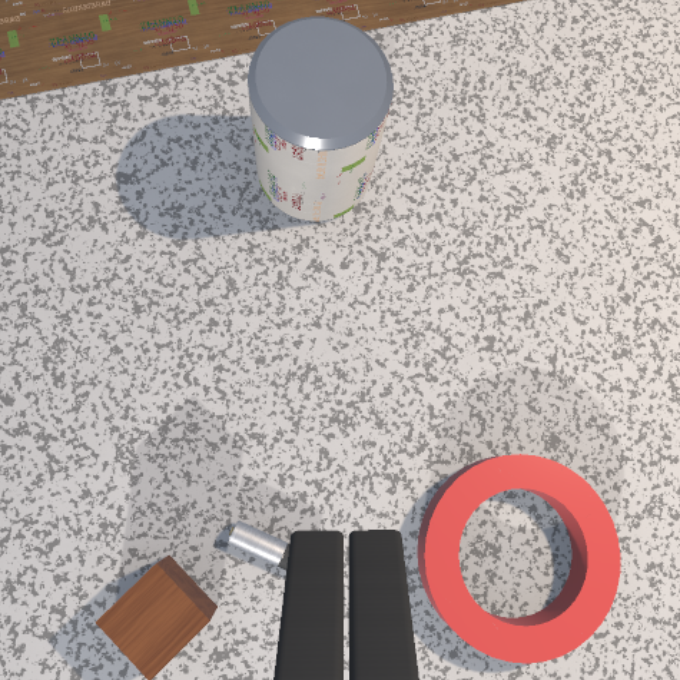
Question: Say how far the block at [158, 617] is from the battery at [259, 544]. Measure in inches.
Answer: 2.6 inches

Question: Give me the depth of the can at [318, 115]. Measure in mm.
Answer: 354 millimeters

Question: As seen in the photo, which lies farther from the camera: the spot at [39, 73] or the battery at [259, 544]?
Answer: the spot at [39, 73]

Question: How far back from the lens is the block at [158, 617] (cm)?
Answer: 37.0 centimeters

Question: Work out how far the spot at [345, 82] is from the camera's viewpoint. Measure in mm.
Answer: 359 millimeters

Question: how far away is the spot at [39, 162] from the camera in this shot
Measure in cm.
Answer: 45.4 centimeters

